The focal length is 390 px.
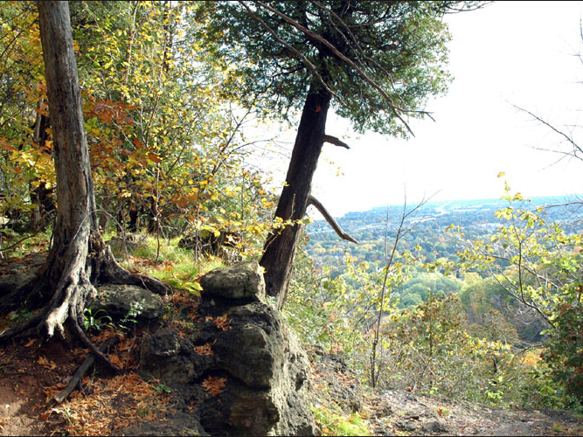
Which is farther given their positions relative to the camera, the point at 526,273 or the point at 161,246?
the point at 526,273

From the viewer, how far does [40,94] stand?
4908 mm

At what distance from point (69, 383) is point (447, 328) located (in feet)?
25.0

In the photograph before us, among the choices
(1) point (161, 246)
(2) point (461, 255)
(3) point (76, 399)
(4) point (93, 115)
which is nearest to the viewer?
(3) point (76, 399)

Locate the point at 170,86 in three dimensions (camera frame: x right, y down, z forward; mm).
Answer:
(-2307, -2532, 7389)

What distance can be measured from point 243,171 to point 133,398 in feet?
13.0

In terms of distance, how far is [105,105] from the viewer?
4.27 m

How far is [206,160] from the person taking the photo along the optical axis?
20.9 ft

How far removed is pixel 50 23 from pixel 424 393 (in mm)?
7275

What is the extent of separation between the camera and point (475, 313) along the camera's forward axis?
27057mm

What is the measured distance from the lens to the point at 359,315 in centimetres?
902

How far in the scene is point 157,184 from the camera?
17.5 feet

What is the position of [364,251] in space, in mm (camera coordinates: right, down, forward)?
(2821, 1275, 15071)

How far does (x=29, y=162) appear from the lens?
4.33 metres

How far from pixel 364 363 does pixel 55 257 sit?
623cm

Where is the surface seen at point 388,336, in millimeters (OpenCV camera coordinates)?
(2261, 2761, 9036)

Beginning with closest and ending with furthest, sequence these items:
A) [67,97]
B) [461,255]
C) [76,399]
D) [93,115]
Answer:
[76,399] → [67,97] → [93,115] → [461,255]

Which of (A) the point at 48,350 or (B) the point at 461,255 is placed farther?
(B) the point at 461,255

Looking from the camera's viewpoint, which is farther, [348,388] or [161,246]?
[161,246]

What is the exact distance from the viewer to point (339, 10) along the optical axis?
18.0 feet

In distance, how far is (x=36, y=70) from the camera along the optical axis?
5.35 m

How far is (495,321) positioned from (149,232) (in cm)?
1089

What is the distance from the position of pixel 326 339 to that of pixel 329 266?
237 centimetres
